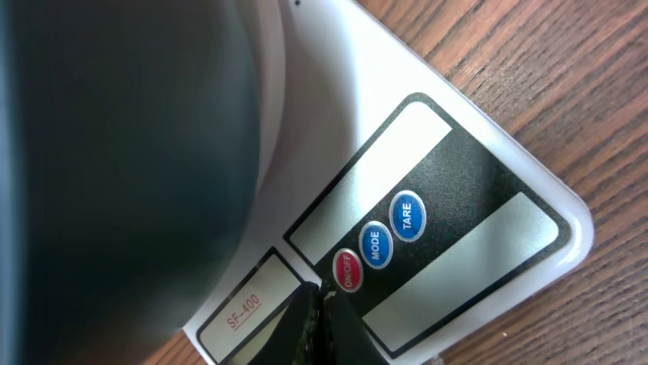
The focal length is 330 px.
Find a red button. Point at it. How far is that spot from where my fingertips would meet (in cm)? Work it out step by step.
Where the fingertips would meet: at (321, 299), depth: about 9.5 cm
Red button: at (347, 269), depth: about 11.0 cm
Forward = object depth - fingertip depth = 11.0 - 9.5 = 1.5 cm
Right of the fingertips: about 0.9 cm
Down from the fingertips: about -0.5 cm
Total distance = sqrt(forward^2 + right^2 + down^2) = sqrt(1.5^2 + 0.9^2 + (-0.5)^2) = 1.8 cm
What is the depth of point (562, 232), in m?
0.083
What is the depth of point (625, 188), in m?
0.087
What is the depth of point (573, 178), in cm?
9.3
